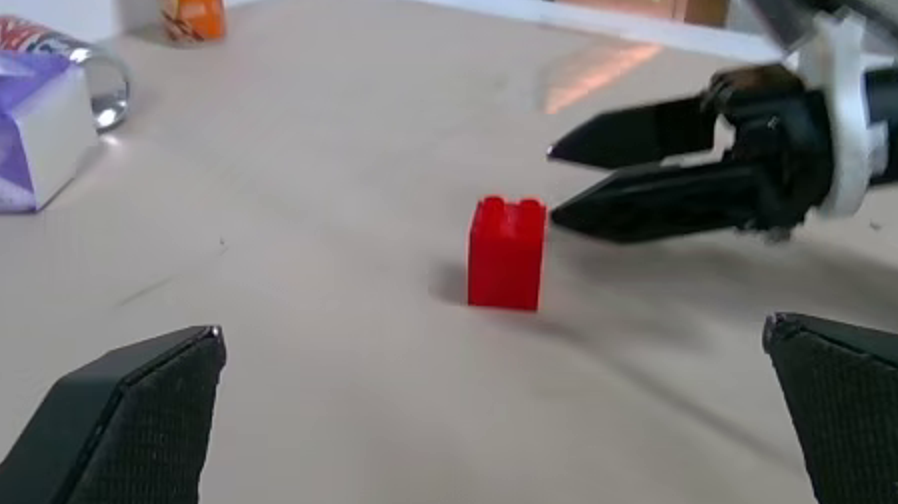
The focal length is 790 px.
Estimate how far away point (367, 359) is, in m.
0.310
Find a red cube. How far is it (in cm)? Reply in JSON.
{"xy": [505, 253], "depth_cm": 31.7}
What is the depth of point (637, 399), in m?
0.289
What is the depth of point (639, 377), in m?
0.299
